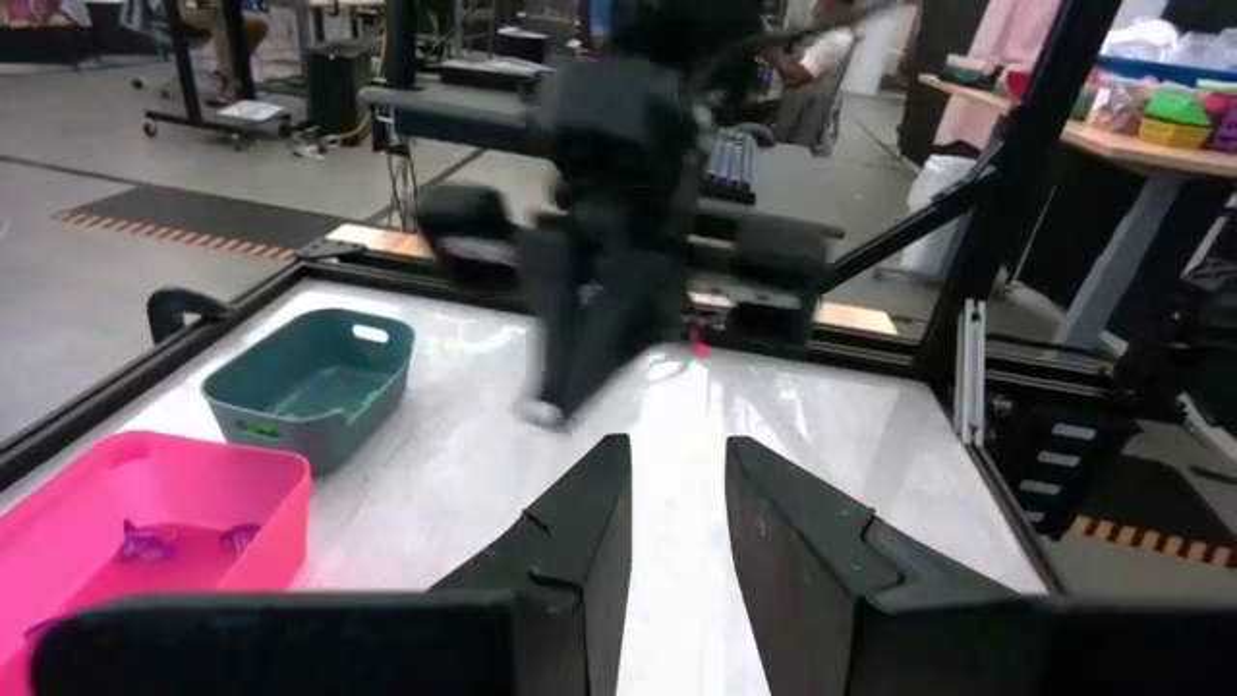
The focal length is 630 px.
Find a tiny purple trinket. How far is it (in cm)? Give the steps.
Location: (147, 544)
Edge pixels: (124, 540), (174, 549)
Size in pixels = √((174 - 124)² + (549 - 540)²) = 51 px
Real size ≈ 3.0 cm
Depth = focal length · real size / size in pixels = 630 · 3.0 / 51 = 37.1 cm
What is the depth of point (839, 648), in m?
0.064
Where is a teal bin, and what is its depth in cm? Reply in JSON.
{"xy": [306, 393], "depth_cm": 52.6}
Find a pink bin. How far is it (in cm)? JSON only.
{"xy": [169, 513], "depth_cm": 39.3}
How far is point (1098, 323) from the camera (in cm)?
211.1
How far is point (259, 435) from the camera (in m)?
0.419
